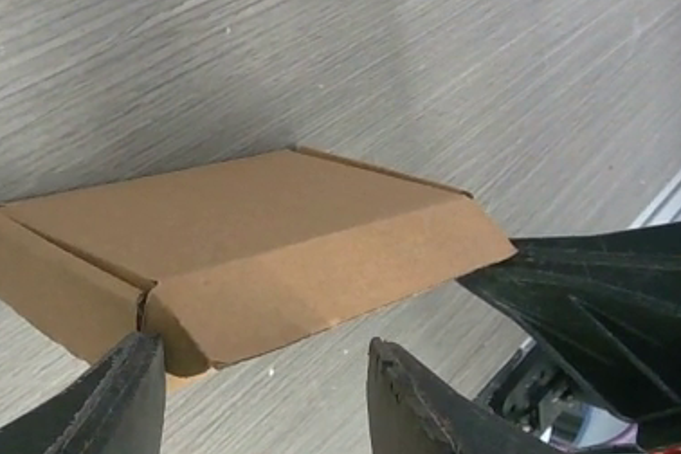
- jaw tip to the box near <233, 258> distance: 2.7 cm
